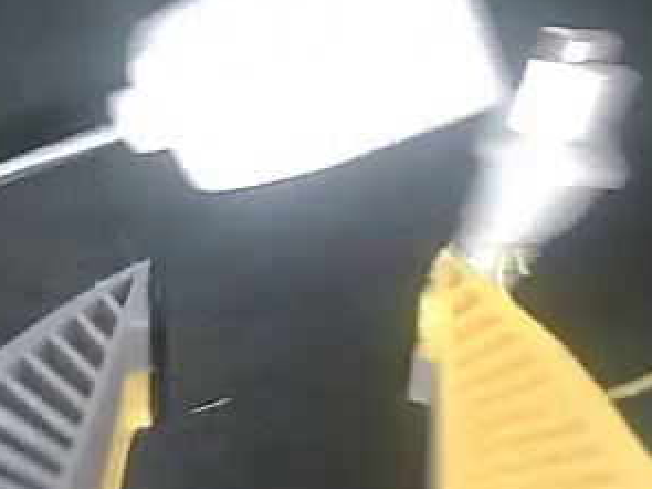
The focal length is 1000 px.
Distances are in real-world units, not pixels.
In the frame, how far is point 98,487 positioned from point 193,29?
8.4 centimetres

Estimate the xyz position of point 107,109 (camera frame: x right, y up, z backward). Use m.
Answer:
(-0.039, 0.024, -0.178)

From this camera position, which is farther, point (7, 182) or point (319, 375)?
point (319, 375)

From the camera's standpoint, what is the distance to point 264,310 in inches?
7.92

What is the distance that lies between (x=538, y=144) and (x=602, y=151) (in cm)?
1.3

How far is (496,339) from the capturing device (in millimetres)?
114

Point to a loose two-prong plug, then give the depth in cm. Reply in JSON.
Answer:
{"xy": [553, 127], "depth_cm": 18.2}

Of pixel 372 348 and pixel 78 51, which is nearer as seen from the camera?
pixel 78 51

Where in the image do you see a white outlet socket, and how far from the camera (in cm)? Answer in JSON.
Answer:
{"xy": [312, 47], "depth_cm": 15.7}

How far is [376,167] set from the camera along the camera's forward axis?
187 mm

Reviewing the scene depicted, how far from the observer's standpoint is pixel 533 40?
0.581ft

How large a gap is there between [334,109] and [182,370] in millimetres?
72

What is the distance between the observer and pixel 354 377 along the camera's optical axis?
0.690 ft

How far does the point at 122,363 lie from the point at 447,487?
39 millimetres

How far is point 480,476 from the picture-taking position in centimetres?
9.4

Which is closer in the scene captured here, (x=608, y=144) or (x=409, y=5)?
(x=409, y=5)

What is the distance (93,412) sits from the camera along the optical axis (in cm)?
10.2

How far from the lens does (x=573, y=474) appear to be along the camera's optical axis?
94 mm

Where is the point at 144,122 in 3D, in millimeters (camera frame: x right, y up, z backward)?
(-31, 21, -171)
